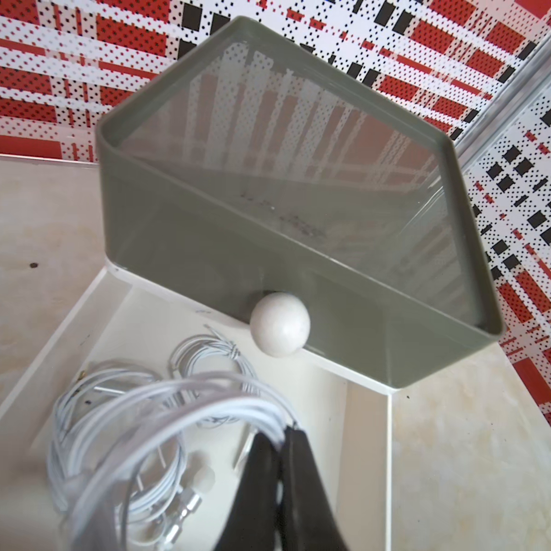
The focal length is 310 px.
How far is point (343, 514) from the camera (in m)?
0.196
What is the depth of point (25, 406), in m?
0.144
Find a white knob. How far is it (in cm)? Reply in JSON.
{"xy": [280, 316], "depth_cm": 13.8}
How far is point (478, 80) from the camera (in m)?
0.484
